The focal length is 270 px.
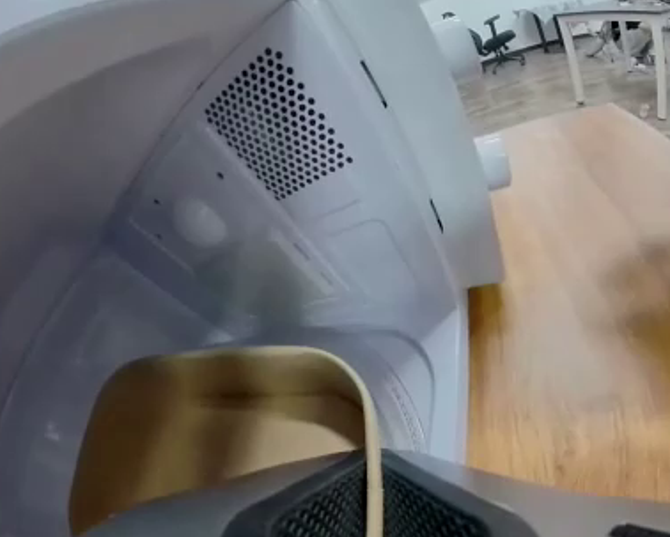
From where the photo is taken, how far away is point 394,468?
0.258 ft

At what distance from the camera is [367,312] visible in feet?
0.642

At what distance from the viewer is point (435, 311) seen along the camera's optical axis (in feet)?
0.561

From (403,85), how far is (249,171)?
0.090 m

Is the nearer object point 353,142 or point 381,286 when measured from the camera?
point 353,142

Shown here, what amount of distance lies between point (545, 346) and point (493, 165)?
13.2cm

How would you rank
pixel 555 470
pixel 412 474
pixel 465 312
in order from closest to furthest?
pixel 412 474 < pixel 555 470 < pixel 465 312

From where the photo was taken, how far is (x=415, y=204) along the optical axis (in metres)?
0.131

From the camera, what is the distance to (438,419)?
12.1 cm

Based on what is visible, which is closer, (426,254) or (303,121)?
(303,121)

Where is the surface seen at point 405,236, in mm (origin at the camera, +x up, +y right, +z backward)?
(18, 38, -145)

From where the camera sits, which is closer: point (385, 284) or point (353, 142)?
point (353, 142)

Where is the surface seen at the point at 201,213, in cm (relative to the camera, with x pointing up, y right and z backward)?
(3.8, -8.9, -17.3)

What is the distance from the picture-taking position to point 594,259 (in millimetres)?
163

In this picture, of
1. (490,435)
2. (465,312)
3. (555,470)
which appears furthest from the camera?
(465,312)

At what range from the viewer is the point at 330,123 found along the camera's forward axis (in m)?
0.113

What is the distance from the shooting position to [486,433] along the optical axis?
13.3 centimetres

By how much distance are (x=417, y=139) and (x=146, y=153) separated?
0.157 metres

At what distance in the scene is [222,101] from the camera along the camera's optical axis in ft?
0.383

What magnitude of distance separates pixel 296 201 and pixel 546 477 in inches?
8.46

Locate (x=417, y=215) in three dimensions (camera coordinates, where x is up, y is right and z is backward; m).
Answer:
(0.028, 0.042, -0.134)

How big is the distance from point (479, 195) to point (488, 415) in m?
0.146

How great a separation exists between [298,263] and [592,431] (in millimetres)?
217
